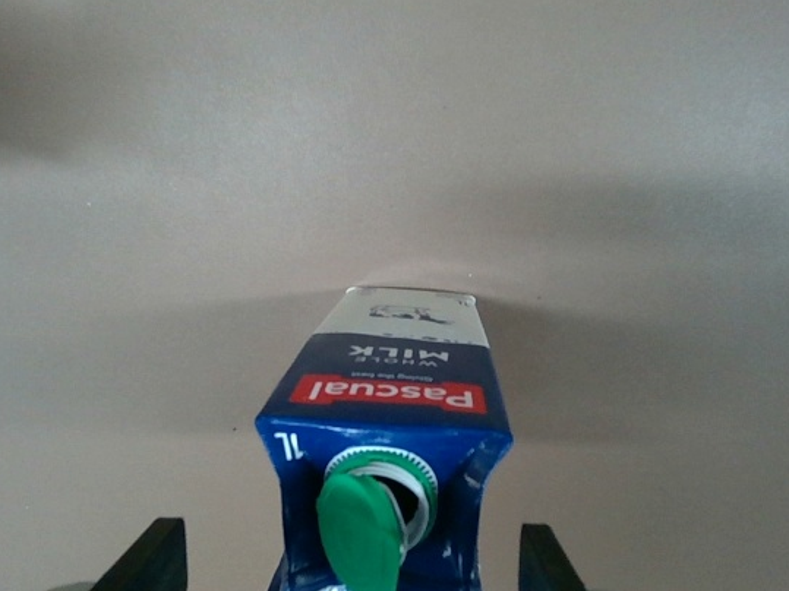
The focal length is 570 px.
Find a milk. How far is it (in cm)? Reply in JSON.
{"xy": [382, 489], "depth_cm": 13.9}
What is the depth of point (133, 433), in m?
0.37
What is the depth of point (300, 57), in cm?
30.0
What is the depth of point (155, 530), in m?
0.14
